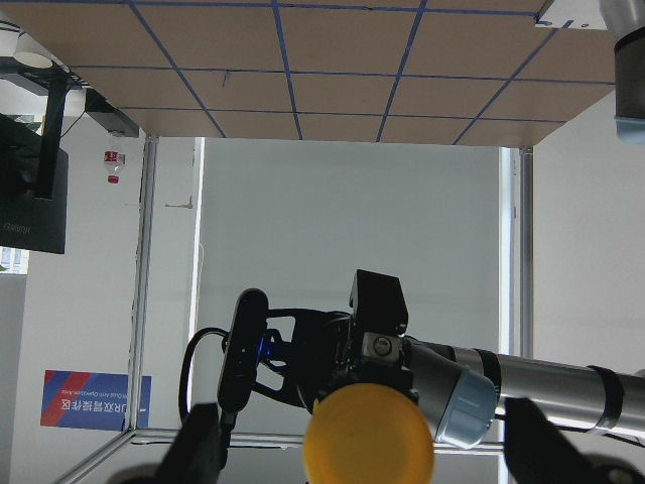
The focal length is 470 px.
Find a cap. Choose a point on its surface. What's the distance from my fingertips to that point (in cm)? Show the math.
Where the fingertips would meet: at (359, 410), depth ≈ 16.0 cm
Cap: at (368, 440), depth ≈ 20.6 cm
Forward = object depth − fingertip depth = 20.6 − 16.0 = 4.6 cm
Right of the fingertips ≈ 0.7 cm
Down from the fingertips ≈ 2.9 cm
Distance = √(forward² + right² + down²) = √(4.6² + 0.7² + 2.9²) = 5.5 cm
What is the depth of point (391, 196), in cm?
256.2
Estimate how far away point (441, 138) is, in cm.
141.6
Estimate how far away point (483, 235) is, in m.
2.528
